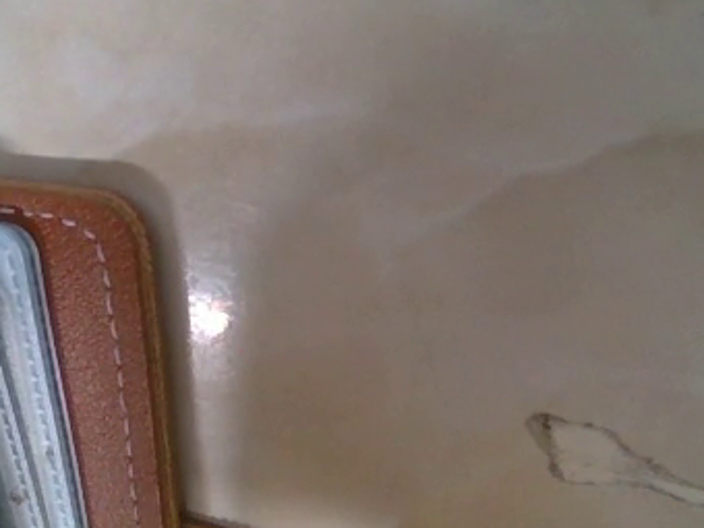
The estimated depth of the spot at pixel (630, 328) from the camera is 2.8 inches.
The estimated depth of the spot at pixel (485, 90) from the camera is 2.6 inches.
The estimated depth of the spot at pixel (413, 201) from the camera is 2.8 inches.
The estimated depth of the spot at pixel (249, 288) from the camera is 3.1 inches.
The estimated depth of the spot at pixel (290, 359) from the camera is 3.2 inches.
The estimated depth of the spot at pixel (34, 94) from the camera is 3.1 inches.
